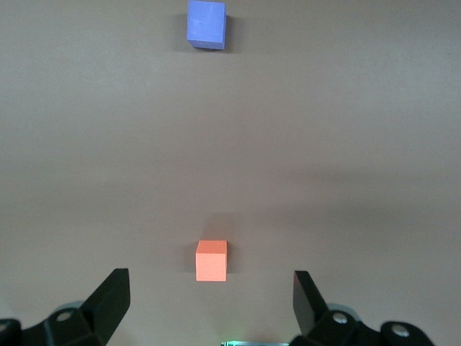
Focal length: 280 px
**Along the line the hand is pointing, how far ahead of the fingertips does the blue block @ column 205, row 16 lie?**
0.322 metres along the approach axis.

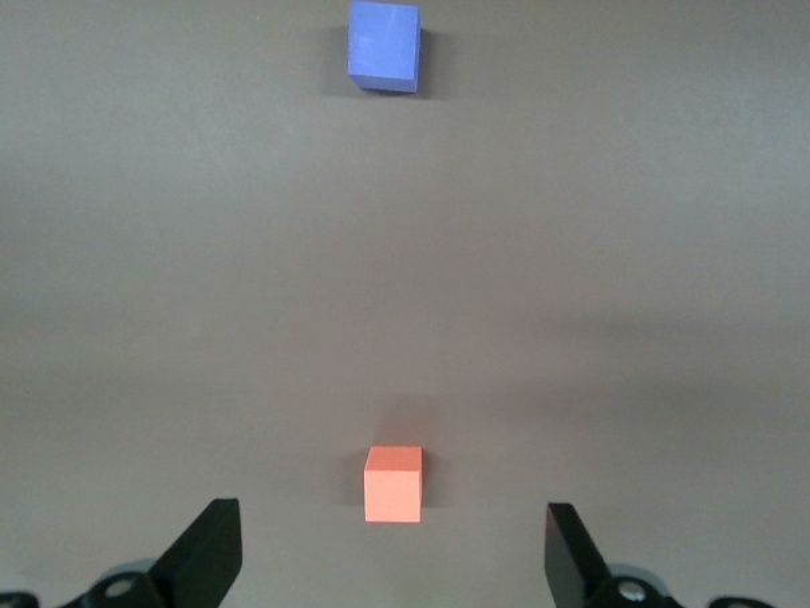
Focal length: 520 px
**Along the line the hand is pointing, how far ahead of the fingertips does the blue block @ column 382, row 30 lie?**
0.323 metres along the approach axis.

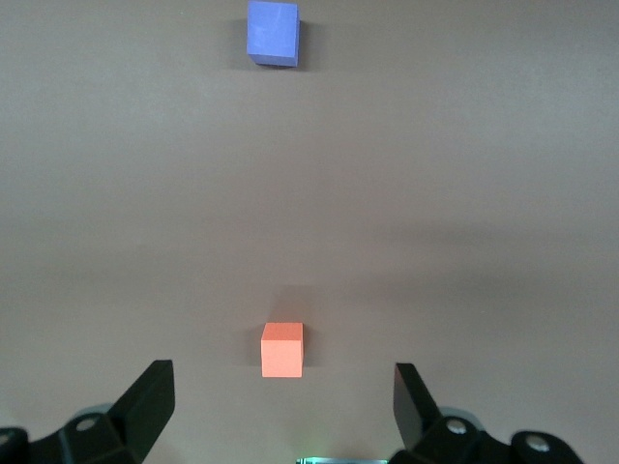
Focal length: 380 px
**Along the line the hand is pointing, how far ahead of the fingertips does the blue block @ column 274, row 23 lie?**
0.322 metres along the approach axis.

